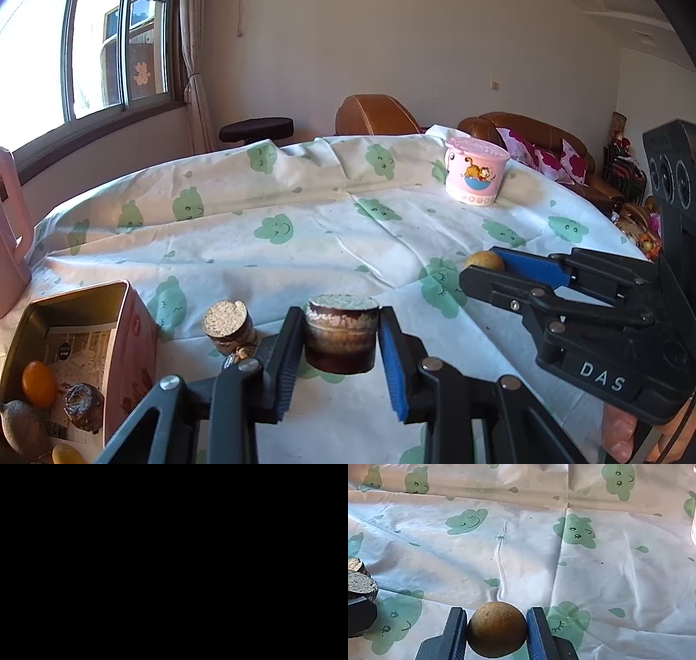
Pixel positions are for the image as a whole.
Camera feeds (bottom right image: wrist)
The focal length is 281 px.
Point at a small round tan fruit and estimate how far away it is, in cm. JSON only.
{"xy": [496, 629], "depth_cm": 10.7}
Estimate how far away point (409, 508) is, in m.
0.365
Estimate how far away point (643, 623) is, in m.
0.179
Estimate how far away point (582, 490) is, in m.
0.332
